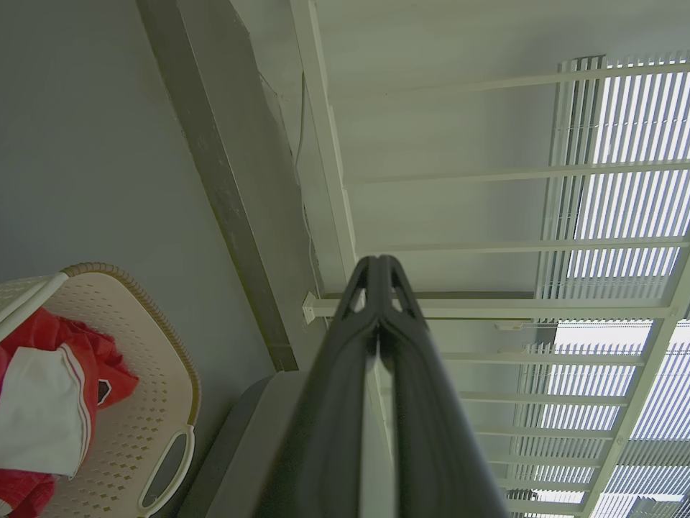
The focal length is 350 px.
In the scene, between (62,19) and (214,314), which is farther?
(214,314)

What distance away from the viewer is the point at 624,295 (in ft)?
2.99

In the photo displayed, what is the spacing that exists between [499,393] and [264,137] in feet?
3.52

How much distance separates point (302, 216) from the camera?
1066 millimetres

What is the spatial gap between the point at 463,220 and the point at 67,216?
910 mm

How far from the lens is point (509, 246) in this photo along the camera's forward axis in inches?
32.55

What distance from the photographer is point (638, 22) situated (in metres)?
0.64

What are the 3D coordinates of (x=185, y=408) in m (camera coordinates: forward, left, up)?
(0.494, 0.219, -0.205)

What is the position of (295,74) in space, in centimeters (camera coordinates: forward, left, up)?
(86.0, 12.3, 46.1)

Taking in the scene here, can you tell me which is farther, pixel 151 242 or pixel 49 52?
pixel 151 242

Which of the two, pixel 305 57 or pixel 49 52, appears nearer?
pixel 49 52

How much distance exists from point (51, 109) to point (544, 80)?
901 millimetres

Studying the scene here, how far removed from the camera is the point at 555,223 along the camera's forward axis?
2.757 ft

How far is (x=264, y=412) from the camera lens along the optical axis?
702mm

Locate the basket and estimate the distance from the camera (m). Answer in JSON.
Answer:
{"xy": [149, 339], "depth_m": 0.464}

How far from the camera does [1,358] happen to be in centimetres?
34.5

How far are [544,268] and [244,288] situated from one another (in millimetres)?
795

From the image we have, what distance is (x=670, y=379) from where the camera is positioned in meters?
1.05
